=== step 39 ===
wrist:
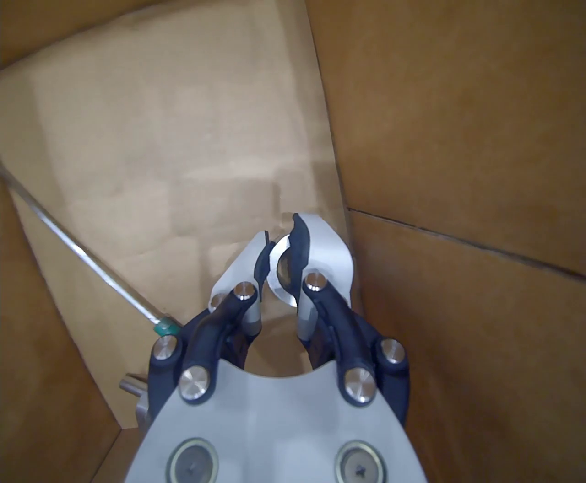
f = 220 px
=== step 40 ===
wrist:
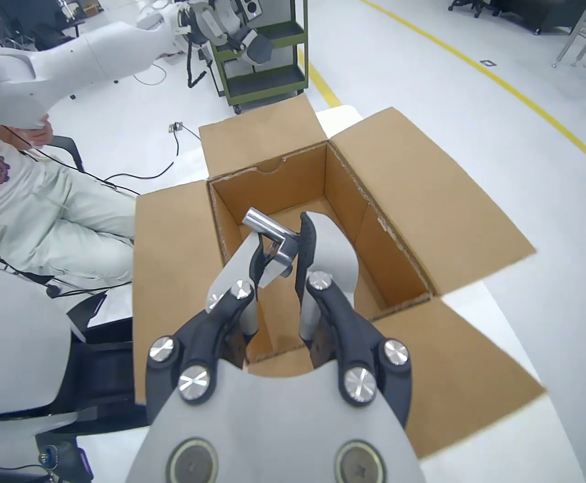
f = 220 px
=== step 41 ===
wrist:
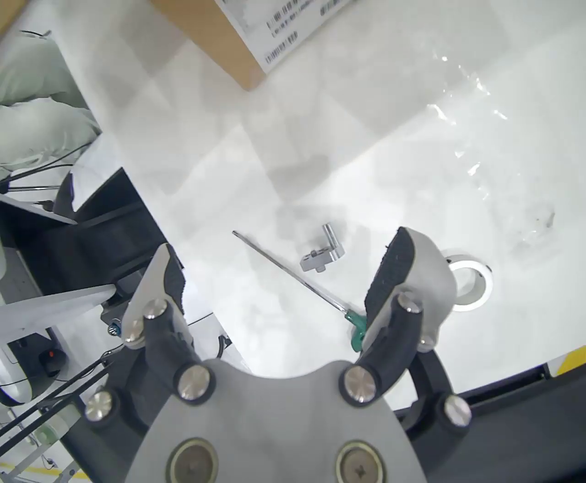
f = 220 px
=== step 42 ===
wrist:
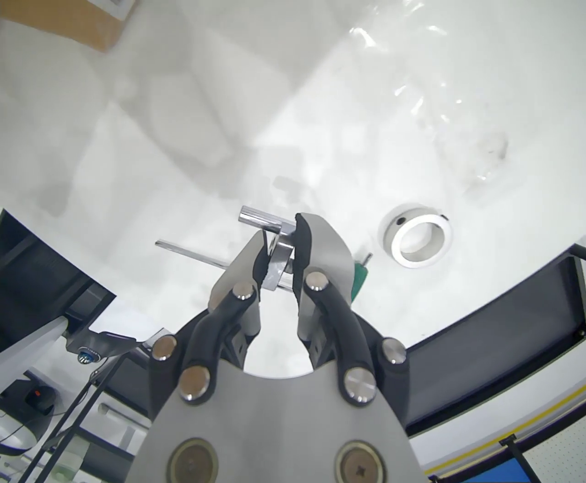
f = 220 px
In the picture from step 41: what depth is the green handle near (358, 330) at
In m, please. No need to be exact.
Approximately 0.22 metres
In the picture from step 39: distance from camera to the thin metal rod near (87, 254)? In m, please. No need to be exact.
Approximately 0.14 metres
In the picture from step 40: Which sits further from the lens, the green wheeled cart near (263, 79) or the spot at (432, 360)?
The green wheeled cart near (263, 79)
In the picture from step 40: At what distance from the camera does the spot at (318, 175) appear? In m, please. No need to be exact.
Approximately 0.47 metres
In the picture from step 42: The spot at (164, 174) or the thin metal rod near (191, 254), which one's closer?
The spot at (164, 174)
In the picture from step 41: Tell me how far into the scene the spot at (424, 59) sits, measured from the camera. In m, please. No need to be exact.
Approximately 0.17 metres
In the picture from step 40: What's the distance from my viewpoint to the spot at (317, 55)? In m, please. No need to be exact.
Approximately 2.16 metres
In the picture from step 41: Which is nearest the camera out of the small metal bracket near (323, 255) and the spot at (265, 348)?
The small metal bracket near (323, 255)
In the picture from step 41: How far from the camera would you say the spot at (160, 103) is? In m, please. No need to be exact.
Approximately 0.24 metres
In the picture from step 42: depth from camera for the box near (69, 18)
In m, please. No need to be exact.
Approximately 0.10 metres
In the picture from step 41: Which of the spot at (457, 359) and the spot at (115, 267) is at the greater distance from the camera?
The spot at (115, 267)
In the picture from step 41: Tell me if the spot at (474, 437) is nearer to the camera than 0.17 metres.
No
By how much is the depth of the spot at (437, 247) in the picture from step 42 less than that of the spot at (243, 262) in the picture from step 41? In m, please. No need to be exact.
0.07 metres
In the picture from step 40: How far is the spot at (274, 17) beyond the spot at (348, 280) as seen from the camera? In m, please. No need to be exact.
Approximately 1.26 metres
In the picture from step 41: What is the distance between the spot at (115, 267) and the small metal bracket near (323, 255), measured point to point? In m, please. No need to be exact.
Approximately 0.59 metres
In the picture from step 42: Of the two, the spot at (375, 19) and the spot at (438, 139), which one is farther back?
The spot at (438, 139)
